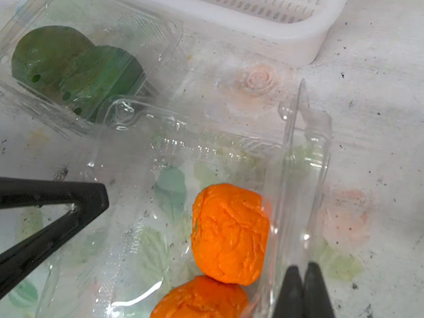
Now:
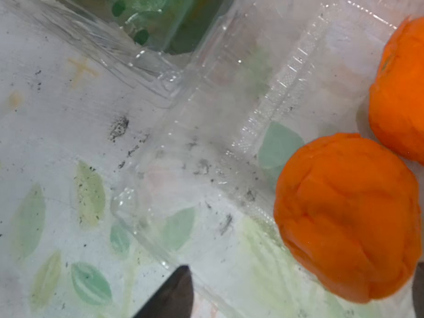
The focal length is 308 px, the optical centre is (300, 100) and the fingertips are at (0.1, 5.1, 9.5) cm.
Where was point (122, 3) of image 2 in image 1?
[69, 93]
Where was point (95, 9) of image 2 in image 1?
[53, 97]
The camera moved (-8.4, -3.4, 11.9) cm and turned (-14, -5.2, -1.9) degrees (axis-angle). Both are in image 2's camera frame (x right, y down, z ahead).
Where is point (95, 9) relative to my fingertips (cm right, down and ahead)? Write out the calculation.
Match in image 1: (53, 97)
Lens distortion: small
With the camera's turn undone = (53, 97) rotated by (14, 5.2, 1.9) degrees = (90, 15)
Shift in y = 15 - 9 = 6 px, too small to triangulate
Depth by eye ~ 16.5 cm
Right of the camera ~ -11.0 cm
Down from the camera ~ -4.6 cm
From the fingertips = (right, down, depth) - fingertips = (-11.0, -4.6, 16.5) - (0.1, 5.1, 9.5) = (-11.1, -9.7, 7.0) cm
Would the fingertips close on that exact spot? no
